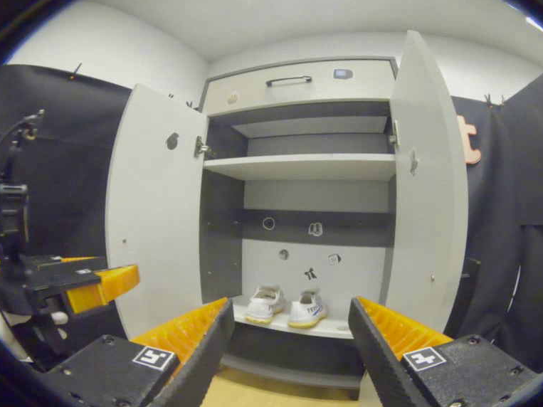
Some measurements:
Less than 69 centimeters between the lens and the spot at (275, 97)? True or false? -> True.
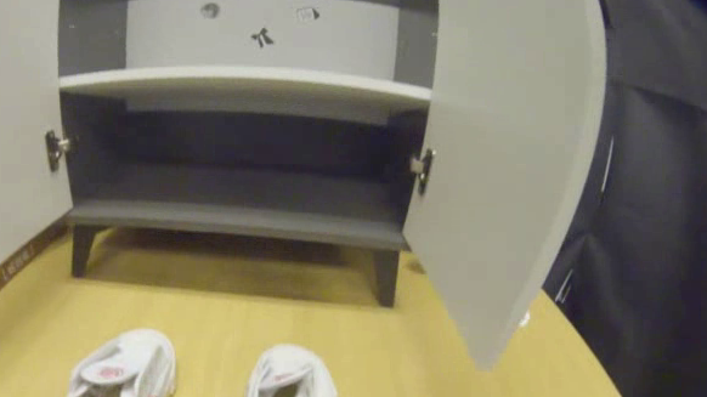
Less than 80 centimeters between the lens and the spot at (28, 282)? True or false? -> True.
